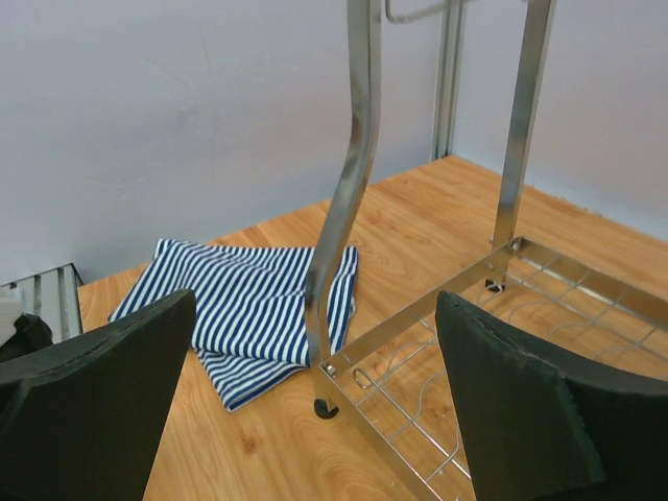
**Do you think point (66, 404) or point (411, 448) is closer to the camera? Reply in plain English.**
Point (66, 404), by the look of it.

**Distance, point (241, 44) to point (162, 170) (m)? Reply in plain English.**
Best guess: 0.219 m.

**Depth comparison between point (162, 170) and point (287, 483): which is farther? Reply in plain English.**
Looks like point (162, 170).

